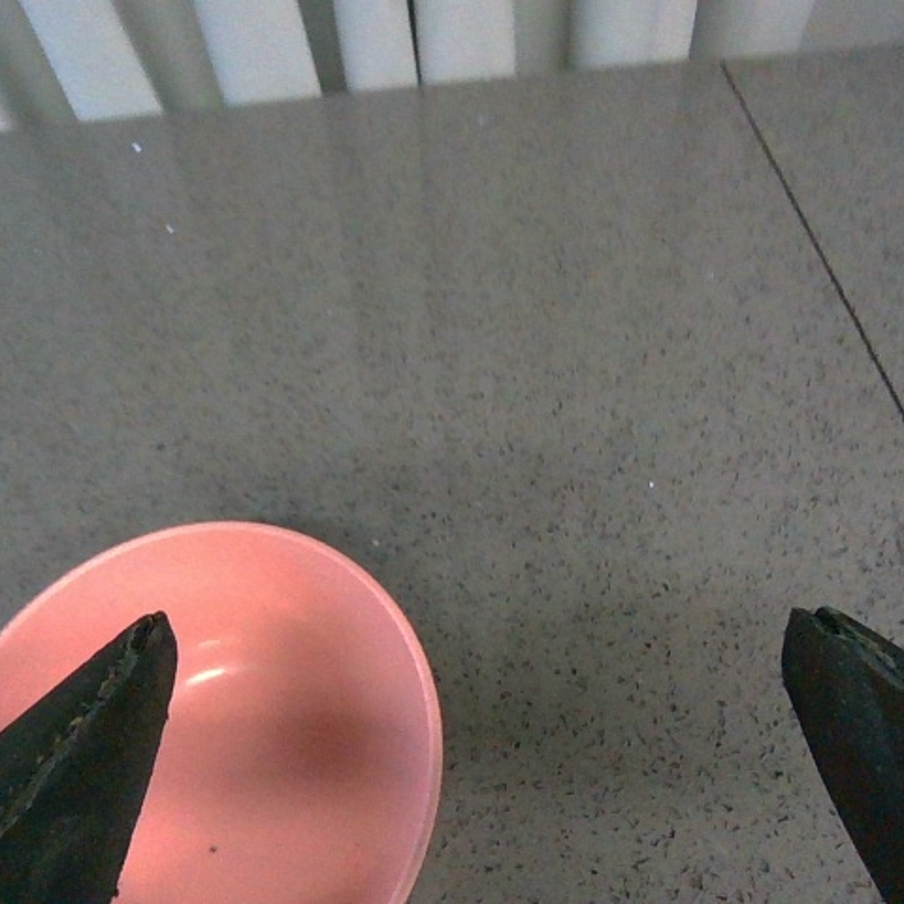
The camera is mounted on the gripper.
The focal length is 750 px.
Measured from the fingertips, the shallow pink plate at (294, 791) is 16.6 centimetres away.
